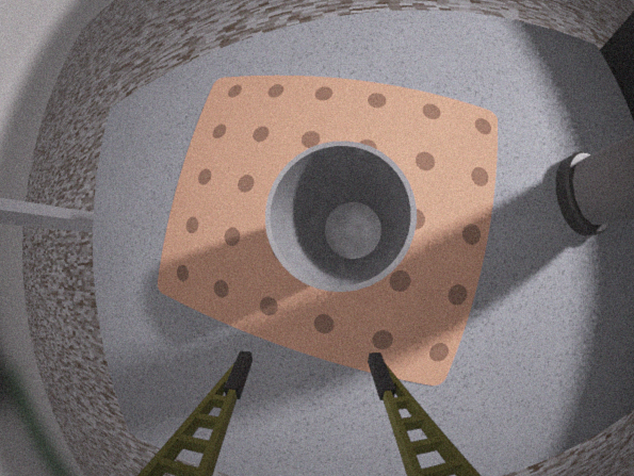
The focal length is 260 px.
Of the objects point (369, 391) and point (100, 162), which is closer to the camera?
point (369, 391)

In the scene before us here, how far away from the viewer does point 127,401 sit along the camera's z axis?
0.289m

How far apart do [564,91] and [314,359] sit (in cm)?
43.8

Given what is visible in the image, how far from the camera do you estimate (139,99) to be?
31.5 centimetres

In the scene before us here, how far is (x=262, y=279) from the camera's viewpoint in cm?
24.5

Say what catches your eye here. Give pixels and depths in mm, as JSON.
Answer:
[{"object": "cup", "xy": [340, 216], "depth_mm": 228}]

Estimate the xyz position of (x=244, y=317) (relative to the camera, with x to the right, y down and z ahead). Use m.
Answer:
(-0.073, 0.081, 0.247)

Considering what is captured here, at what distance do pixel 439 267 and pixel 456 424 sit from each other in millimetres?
172

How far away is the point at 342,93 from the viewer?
239mm

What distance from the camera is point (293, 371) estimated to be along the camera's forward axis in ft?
0.768

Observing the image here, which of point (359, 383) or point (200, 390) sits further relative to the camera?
point (200, 390)

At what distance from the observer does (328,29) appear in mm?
250

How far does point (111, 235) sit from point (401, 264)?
0.393 m

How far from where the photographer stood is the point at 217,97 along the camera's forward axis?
0.273 m

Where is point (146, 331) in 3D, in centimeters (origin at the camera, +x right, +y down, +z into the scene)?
(-22.8, 12.5, 27.9)

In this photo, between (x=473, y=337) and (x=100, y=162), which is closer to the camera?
(x=473, y=337)

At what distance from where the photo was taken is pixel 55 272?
1.583 m

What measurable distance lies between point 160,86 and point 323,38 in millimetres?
257
